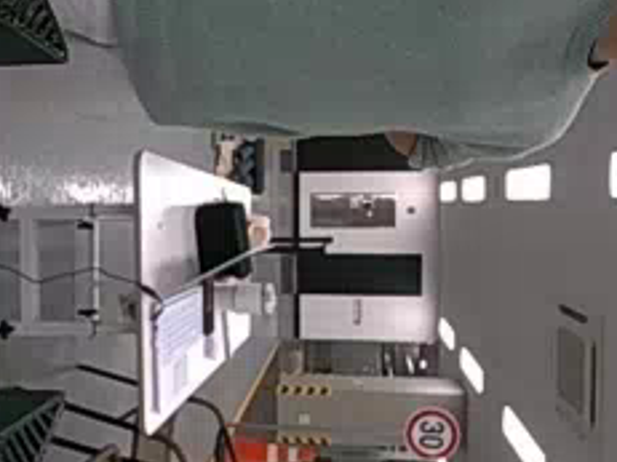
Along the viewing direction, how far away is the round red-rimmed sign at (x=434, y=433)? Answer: 4.87 m.
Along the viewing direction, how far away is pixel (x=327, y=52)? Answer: 0.75 m.
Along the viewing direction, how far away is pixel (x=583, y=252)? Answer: 4.12 m.
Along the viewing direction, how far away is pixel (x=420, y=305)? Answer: 8.93 m.
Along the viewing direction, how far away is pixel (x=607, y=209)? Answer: 3.77 m.
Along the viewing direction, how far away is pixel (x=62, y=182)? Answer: 2.21 m.
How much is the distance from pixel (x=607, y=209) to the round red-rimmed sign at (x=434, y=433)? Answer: 2.30 m.
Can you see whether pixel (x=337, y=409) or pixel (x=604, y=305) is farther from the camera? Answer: Pixel (x=337, y=409).
